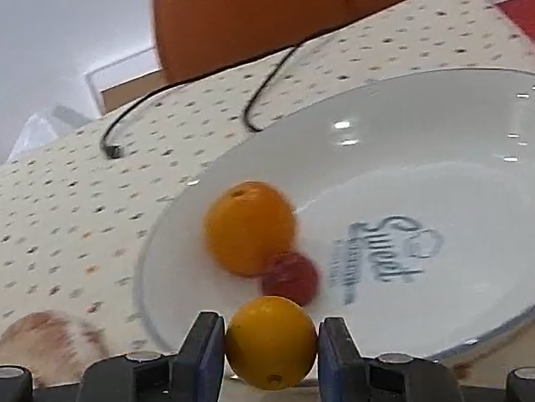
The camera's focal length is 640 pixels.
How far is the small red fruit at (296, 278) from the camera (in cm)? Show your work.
Real size ≈ 2.1 cm
Endpoints: (268, 269), (318, 285)
Apparent size = √((318 - 268)² + (285 - 269)²) = 52 px
Depth = focal length × real size / apparent size = 640 × 2.1 / 52 = 25.8 cm
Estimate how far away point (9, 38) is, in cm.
177.1
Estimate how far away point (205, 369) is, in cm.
10.7
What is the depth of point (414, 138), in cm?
31.4
